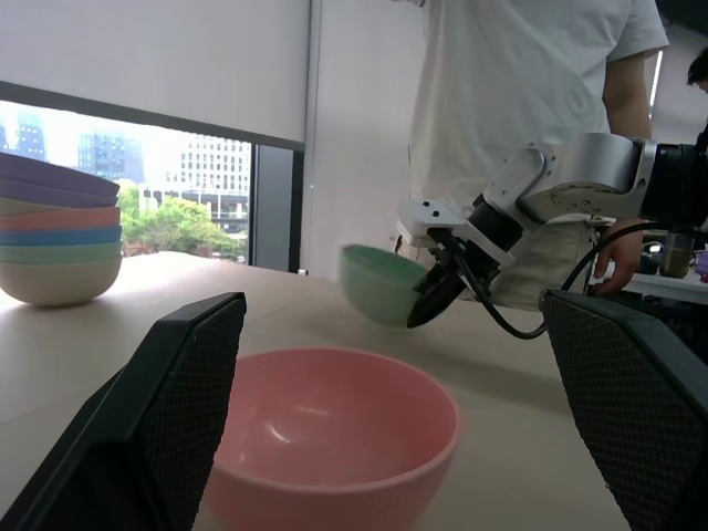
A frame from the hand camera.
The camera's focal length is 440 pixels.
State how much farther from the camera the spot at pixel column 466, row 104 is than the spot at pixel column 114, row 263. In m, please. Round it. 0.29 m.
State how much farther from the camera the spot at pixel column 522, row 287 is than the spot at pixel column 365, row 367. In m, please. Round it. 0.54 m.
State how much farther from the camera the spot at pixel column 401, row 309 is than the spot at pixel column 574, row 309. In m, please. Round it. 0.33 m.
Is the spot at pixel column 437, row 424 less than 0.5 m out from the lens? Yes.
